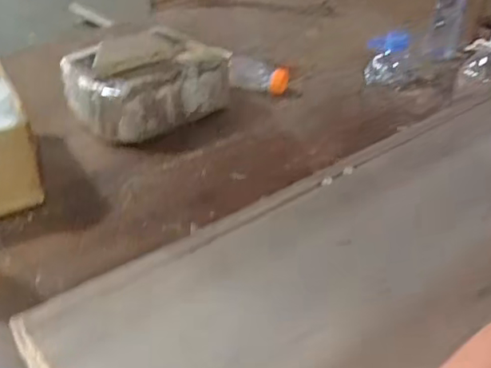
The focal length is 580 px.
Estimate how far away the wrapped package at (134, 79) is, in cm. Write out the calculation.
Endpoints: (68, 107), (231, 54)
Actual size ≈ 28.4 cm
Apparent size = √((231 - 68)² + (107 - 54)²) = 171 px
Depth = focal length · actual size / apparent size = 580 · 28.4 / 171 = 96.3 cm
